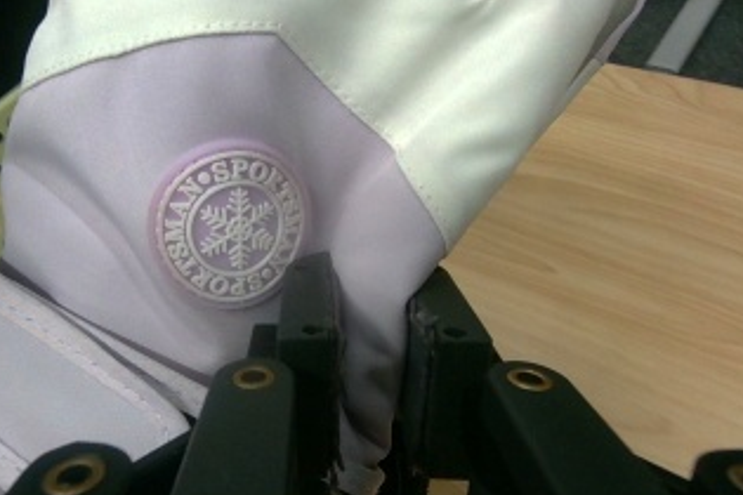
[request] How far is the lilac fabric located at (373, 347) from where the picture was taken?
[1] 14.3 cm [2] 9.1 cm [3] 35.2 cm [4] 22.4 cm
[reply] [2]
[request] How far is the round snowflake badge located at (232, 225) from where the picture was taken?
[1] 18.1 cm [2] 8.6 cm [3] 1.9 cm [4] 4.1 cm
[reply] [2]
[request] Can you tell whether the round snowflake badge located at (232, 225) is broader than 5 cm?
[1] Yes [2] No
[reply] [2]
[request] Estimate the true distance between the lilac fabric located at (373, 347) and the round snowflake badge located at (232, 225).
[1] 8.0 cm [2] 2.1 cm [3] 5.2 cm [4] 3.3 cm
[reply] [4]
